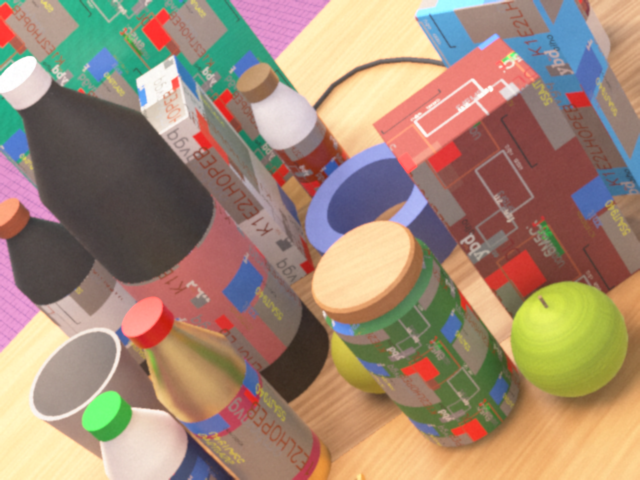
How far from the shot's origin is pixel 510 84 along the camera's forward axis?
826mm

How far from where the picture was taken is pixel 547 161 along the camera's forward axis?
0.850 m

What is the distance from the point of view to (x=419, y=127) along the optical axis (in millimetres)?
845

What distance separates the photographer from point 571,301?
0.844 meters

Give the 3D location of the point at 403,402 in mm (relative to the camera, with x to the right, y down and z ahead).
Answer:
(52, 102, 875)

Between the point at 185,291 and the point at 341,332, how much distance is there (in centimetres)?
14.7

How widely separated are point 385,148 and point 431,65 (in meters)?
0.159

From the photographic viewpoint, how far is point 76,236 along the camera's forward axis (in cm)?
91.9

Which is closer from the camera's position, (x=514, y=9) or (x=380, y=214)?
(x=514, y=9)

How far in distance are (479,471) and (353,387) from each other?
5.54 inches

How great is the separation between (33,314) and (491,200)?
80.60 inches

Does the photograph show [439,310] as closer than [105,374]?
Yes

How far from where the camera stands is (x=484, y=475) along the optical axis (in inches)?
34.52

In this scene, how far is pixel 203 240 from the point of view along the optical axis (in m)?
0.930

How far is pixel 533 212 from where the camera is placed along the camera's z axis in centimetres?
86.7

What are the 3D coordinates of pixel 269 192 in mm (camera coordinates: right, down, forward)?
(-40, -38, 1107)

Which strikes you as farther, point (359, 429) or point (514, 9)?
point (359, 429)
